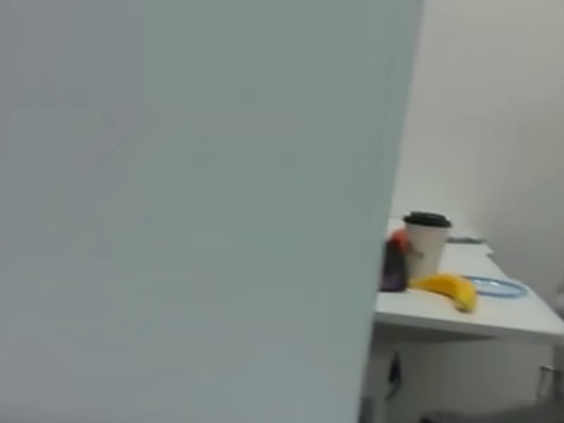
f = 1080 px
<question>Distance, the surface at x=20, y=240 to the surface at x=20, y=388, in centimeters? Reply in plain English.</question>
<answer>The actual distance between the surface at x=20, y=240 and the surface at x=20, y=388 is close to 12.4 cm.</answer>
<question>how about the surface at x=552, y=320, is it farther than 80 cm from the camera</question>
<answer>yes</answer>
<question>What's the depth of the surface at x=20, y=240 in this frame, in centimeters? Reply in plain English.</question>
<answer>In this image, the depth of the surface at x=20, y=240 is roughly 86.6 cm.</answer>
